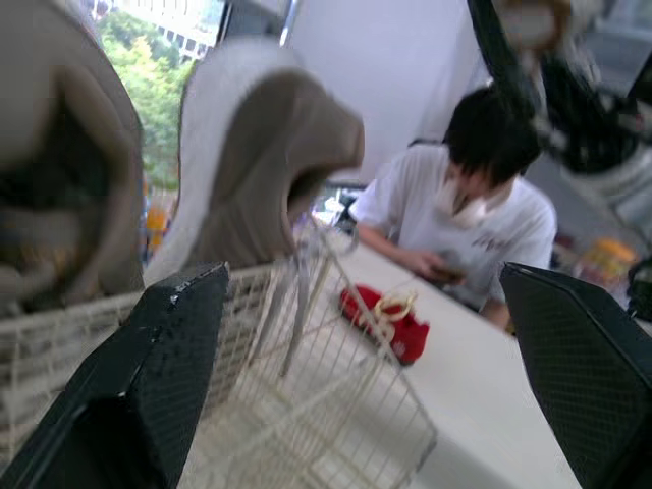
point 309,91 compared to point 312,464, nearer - point 309,91
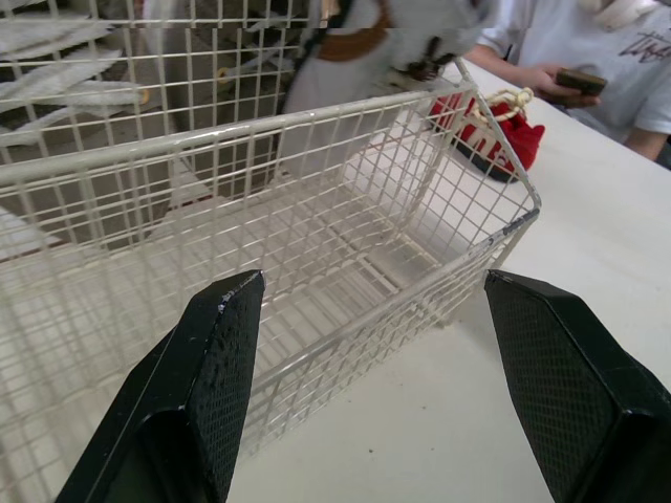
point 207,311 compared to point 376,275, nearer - point 207,311
